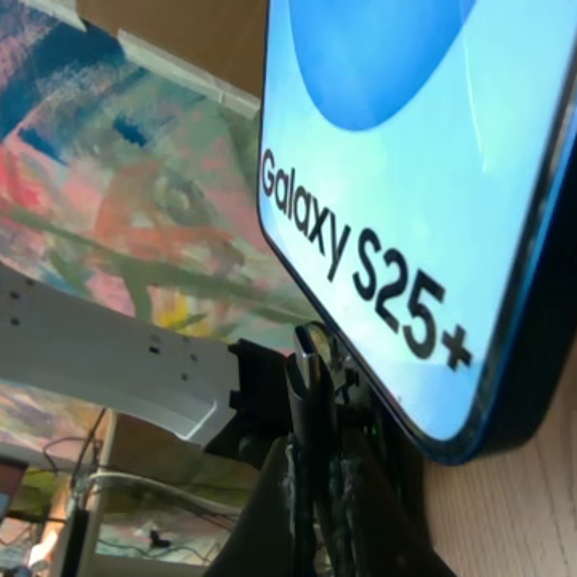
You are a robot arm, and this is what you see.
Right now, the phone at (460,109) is 2.8 inches from the gripper tips.
